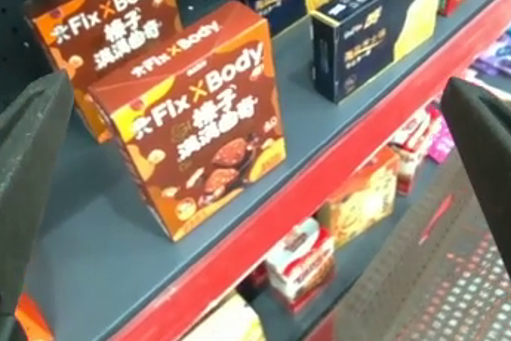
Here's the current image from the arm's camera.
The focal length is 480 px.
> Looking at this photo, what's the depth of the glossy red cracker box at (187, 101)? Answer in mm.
362 mm
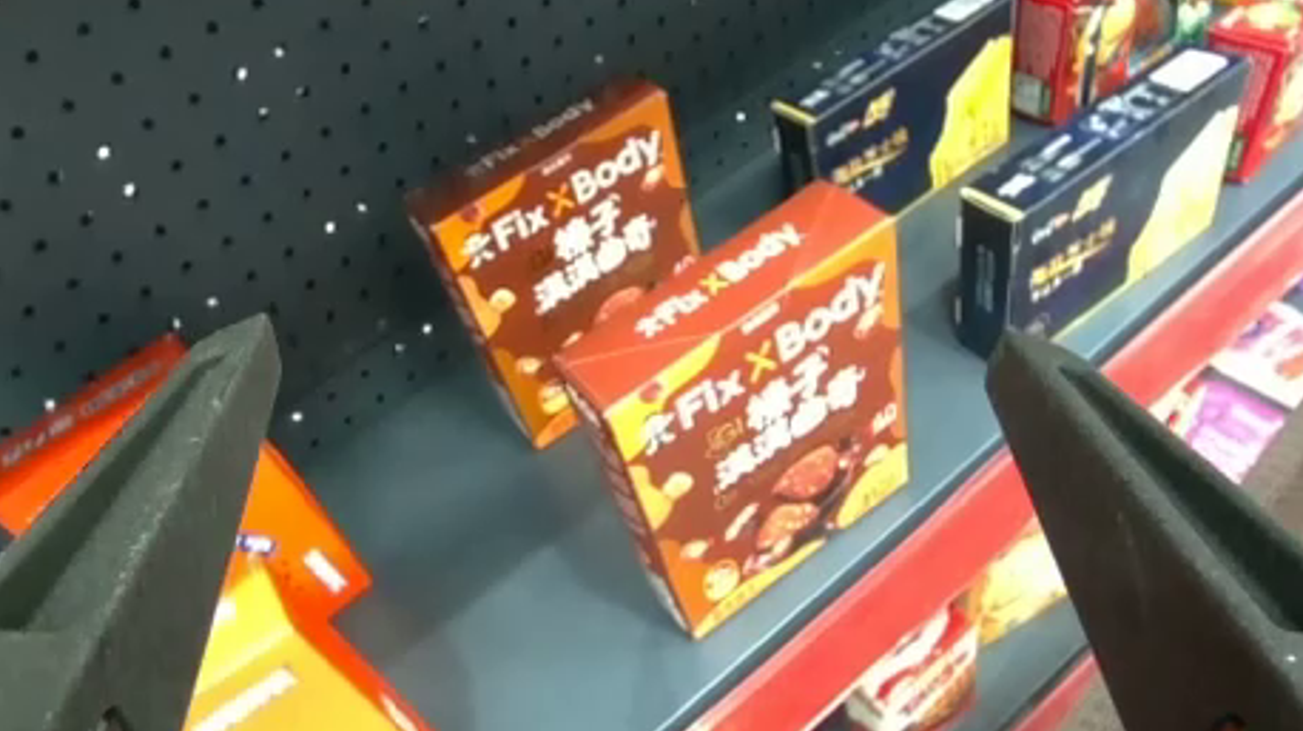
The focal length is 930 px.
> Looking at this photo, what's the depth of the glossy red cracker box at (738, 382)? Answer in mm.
361 mm
